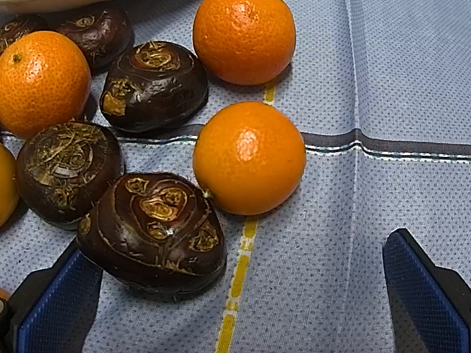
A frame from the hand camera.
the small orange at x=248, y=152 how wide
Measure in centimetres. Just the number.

3.4

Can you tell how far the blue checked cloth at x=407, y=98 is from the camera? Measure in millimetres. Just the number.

151

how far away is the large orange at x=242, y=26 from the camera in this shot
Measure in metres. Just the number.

0.130

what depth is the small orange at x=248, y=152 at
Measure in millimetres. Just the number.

101

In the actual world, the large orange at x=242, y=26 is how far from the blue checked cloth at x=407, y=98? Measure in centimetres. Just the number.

8.3

